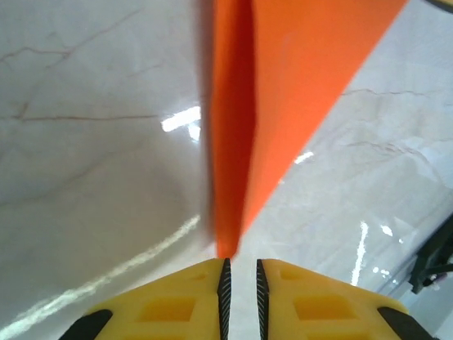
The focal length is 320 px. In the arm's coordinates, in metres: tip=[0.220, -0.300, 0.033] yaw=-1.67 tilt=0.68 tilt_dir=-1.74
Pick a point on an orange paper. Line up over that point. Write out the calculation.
Orange paper: pixel (300, 21)
Going straight down, the gripper lands at: (209, 241)
Error right in the image ≈ 0.031 m
Error up in the image ≈ 0.065 m
Image right, in the arm's axes = (cos(yaw), sin(yaw)) = (cos(-1.67), sin(-1.67)) = (-0.099, -0.995)
Image up, in the arm's axes = (-sin(yaw), cos(yaw)) = (0.995, -0.099)
Move = error right × image right + error up × image up = 0.031 × (-0.099, -0.995) + 0.065 × (0.995, -0.099) = (0.062, -0.037) m
Target = tip + move = (0.220, -0.300) + (0.062, -0.037) = (0.282, -0.337) m
Distance to move = √(0.062² + (-0.037)²) = 0.072 m
Lined up before moving (within 0.02 m)? 0.072 ≥ 0.02, so no
